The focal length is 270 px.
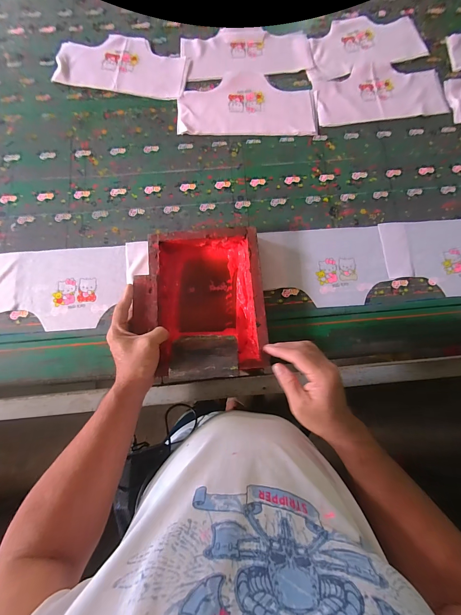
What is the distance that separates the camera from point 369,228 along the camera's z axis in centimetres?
57.3

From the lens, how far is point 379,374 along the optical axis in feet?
1.71

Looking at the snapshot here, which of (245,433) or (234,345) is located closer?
(245,433)

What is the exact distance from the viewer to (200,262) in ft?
1.81

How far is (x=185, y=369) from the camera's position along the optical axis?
1.431 feet

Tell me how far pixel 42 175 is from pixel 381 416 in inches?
73.56

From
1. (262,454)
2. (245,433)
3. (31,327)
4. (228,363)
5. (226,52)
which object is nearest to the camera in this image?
(262,454)

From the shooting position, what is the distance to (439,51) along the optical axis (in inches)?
26.95

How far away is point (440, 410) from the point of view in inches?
54.71

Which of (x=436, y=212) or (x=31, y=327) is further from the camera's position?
(x=436, y=212)

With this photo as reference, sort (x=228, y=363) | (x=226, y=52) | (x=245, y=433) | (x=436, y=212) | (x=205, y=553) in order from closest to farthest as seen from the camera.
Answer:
(x=205, y=553) → (x=245, y=433) → (x=228, y=363) → (x=436, y=212) → (x=226, y=52)

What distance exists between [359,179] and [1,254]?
0.78m

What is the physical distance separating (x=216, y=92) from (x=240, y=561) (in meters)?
0.83

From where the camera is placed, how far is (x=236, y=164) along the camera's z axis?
600mm

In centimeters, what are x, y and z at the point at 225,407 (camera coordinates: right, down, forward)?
(-2.6, 50.2, 135.3)

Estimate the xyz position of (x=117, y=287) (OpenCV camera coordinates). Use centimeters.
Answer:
(-22.8, -4.1, 54.5)

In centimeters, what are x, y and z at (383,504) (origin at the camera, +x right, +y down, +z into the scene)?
(19.2, 24.8, 33.9)

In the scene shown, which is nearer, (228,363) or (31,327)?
(228,363)

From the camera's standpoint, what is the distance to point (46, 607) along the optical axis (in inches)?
8.56

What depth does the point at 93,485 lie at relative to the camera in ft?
1.15

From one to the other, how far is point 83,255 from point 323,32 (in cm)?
80.7

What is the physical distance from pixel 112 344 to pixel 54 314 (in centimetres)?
18.4

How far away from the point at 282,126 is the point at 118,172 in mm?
383
